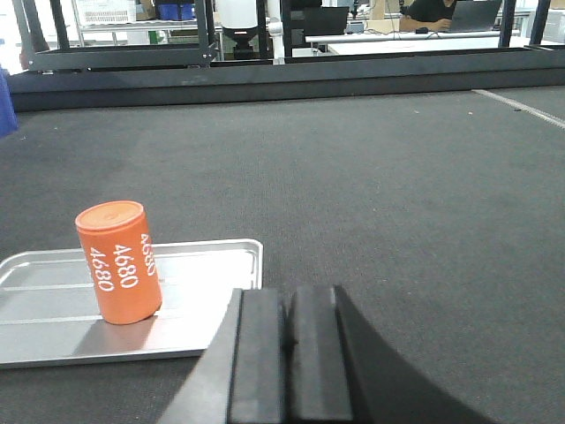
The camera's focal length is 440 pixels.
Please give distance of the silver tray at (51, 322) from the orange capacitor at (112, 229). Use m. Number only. 0.098
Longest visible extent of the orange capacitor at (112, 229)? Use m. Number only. 0.091
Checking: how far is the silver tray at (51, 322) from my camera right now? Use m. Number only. 0.335
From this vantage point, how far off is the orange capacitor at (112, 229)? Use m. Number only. 0.304
